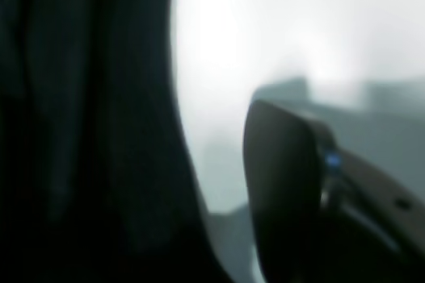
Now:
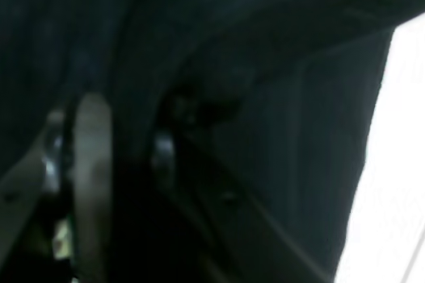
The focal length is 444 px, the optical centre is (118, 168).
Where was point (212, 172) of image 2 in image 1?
on the gripper
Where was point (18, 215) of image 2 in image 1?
on the gripper
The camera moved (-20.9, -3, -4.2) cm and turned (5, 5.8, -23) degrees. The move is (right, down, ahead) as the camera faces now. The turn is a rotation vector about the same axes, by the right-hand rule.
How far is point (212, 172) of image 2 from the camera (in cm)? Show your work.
Match in image 1: it moves with the camera, so can't triangulate
Estimated depth ≈ 9.3 cm
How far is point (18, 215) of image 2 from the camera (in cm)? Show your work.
Match in image 1: it moves with the camera, so can't triangulate
Estimated depth ≈ 8.0 cm
